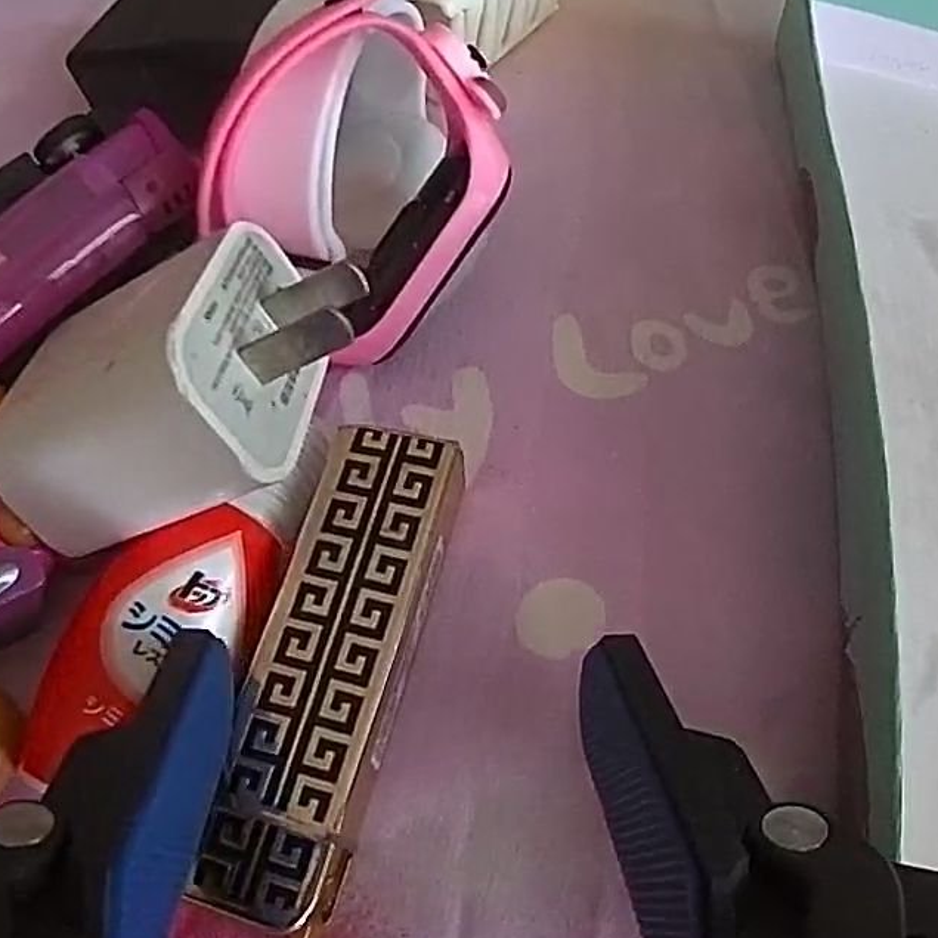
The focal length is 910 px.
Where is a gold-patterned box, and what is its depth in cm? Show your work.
Location: (336, 649)
Opposite edges: (255, 657), (395, 699)
Apparent size = √((395 - 255)² + (699 - 657)²) = 146 px
Real size ≈ 2.1 cm
Depth = focal length × real size / apparent size = 910 × 2.1 / 146 = 13.1 cm
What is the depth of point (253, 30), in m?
0.159
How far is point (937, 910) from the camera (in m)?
0.066
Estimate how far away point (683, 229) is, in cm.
17.9
